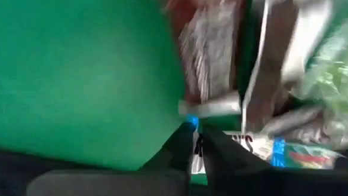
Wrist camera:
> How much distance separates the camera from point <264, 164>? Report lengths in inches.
The depth is 2.4 inches.
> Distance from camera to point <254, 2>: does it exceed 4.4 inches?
nope
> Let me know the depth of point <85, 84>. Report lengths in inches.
It's about 4.2 inches away.
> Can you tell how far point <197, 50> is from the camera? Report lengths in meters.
It's roughly 0.083 meters from the lens.
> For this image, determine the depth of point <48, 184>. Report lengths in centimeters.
Estimated at 3.5 centimeters.
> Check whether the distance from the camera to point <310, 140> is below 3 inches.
nope
